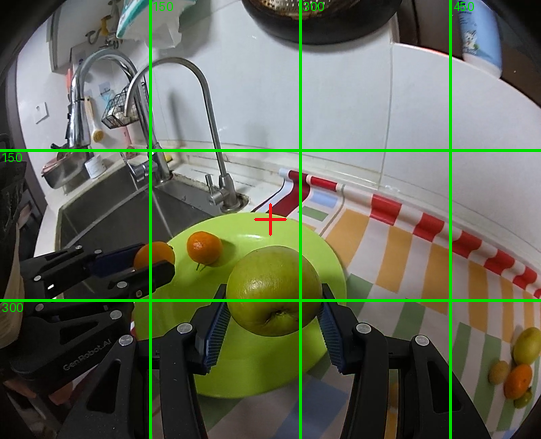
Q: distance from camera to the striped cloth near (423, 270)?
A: Measured from the camera, the striped cloth near (423, 270) is 200 millimetres away.
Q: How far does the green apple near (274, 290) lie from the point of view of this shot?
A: In this image, the depth of the green apple near (274, 290) is roughly 83 millimetres.
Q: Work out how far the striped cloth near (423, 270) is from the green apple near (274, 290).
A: In the real scene, the striped cloth near (423, 270) and the green apple near (274, 290) are separated by 214 millimetres, point to point.
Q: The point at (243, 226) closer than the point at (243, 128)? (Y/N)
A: Y.
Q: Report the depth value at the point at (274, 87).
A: The camera sees the point at (274, 87) at a depth of 265 millimetres.
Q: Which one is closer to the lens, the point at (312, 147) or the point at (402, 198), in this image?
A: In the comparison between the point at (312, 147) and the point at (402, 198), the closer to the camera is the point at (402, 198).
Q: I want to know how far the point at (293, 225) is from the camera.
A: The camera depth at the point at (293, 225) is 251 millimetres.
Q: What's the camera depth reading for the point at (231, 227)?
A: The point at (231, 227) appears at a camera distance of 265 millimetres.
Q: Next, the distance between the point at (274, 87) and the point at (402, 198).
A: The straight-line distance between the point at (274, 87) and the point at (402, 198) is 248 millimetres.
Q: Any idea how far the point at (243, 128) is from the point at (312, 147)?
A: The distance of the point at (243, 128) from the point at (312, 147) is about 144 millimetres.
